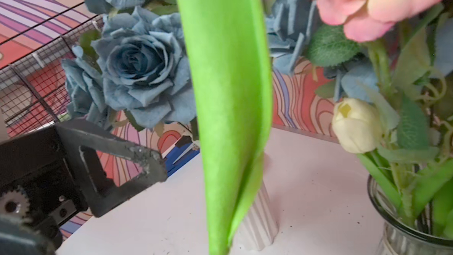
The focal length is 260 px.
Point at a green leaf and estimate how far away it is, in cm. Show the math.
Location: (332, 49)
Opposite edges: (315, 31), (342, 62)
Size in pixels = √((342 - 315)² + (62 - 31)²) = 41 px
Physical size ≈ 2.8 cm
Distance from the camera = focal length × physical size / size in pixels = 260 × 2.8 / 41 = 17.8 cm
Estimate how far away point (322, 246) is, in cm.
43.0
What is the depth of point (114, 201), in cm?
19.3
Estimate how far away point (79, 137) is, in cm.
17.6
